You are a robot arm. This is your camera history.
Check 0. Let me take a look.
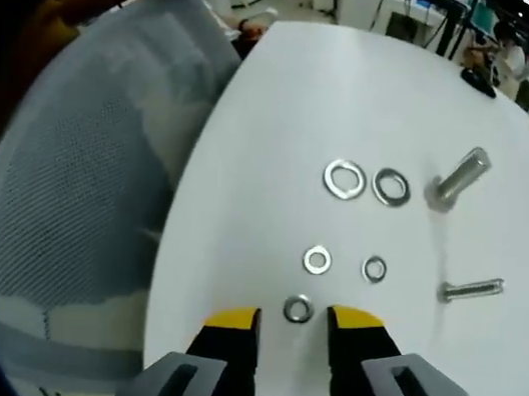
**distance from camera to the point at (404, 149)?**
From the viewpoint of this photo, the point at (404, 149) is 16 centimetres away.

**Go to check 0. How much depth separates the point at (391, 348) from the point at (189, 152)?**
The offset in depth of the point at (189, 152) relative to the point at (391, 348) is 14 centimetres.

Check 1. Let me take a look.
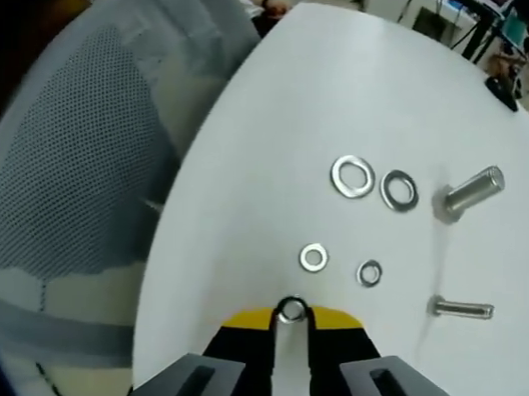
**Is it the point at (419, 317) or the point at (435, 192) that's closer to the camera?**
Between the point at (419, 317) and the point at (435, 192), the one that comes first in depth is the point at (419, 317).

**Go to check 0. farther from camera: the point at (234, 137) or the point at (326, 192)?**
Of the point at (234, 137) and the point at (326, 192), the more distant from the viewpoint is the point at (234, 137).

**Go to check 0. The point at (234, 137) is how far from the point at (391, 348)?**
The 3D distance between the point at (391, 348) and the point at (234, 137) comes to 19 centimetres.

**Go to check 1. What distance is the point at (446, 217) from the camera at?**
From where the picture was taken, the point at (446, 217) is about 13 centimetres away.

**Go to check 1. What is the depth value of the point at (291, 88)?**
From the lens, the point at (291, 88) is about 19 centimetres away.

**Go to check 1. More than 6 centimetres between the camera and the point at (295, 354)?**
yes

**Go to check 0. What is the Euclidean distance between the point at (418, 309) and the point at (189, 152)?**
Straight-line distance, the point at (418, 309) to the point at (189, 152): 24 centimetres.

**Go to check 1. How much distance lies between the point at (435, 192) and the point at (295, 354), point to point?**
The real-world distance between the point at (435, 192) and the point at (295, 354) is approximately 17 centimetres.

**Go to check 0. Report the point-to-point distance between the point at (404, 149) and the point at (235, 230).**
A string stretched from the point at (404, 149) to the point at (235, 230) would measure 16 centimetres.

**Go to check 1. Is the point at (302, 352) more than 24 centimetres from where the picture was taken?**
no

